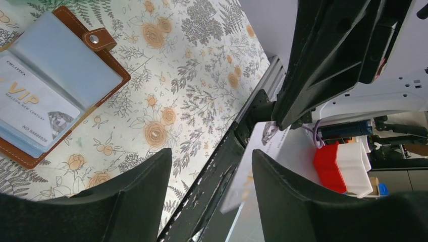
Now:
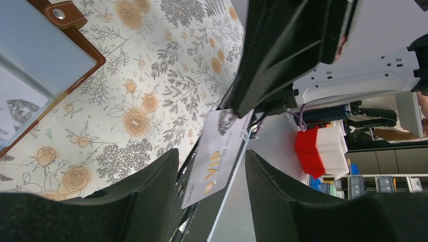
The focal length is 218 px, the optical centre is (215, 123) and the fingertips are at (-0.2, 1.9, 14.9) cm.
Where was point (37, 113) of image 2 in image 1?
[70, 124]
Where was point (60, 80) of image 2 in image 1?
[91, 95]
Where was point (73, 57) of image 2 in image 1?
[103, 75]
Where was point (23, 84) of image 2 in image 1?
[61, 99]
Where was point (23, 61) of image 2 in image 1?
[63, 78]
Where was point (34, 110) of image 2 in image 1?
[69, 121]
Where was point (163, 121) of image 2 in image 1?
[181, 133]
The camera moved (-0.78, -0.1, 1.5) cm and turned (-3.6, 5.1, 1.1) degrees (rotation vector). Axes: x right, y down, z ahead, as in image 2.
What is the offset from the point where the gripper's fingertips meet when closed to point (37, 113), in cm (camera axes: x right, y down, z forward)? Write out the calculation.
In image 1: (70, 124)
Lens distortion: small
With the camera's turn undone = (70, 124) rotated by (3.6, -5.1, -1.1) degrees = (40, 113)
Parallax in x = 40 - 37 = 3 px, too small to triangulate
Depth ≈ 21.5 cm
Right of the camera ≈ -17.8 cm
Down from the camera ≈ -1.0 cm
Offset = (right, down, depth) - fingertips = (-17.8, -1.0, 21.5) - (-0.2, 1.9, 14.9) = (-17.6, -2.9, 6.6) cm
Between the fingers? no
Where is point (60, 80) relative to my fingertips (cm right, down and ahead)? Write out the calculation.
In image 1: (91, 95)
Lens distortion: small
With the camera's turn undone = (91, 95) rotated by (3.6, -5.1, -1.1) degrees = (62, 82)
Parallax in x = 62 - 60 = 2 px, too small to triangulate
Depth ≈ 22.6 cm
Right of the camera = (x - centre x) × depth / focal length = (60 - 215) × 22.6 / 218 = -16.1 cm
Down from the camera = (y - centre y) × depth / focal length = (80 - 123) × 22.6 / 218 = -4.5 cm
Offset = (right, down, depth) - fingertips = (-16.1, -4.5, 22.6) - (-0.2, 1.9, 14.9) = (-15.9, -6.4, 7.7) cm
Between the fingers? no
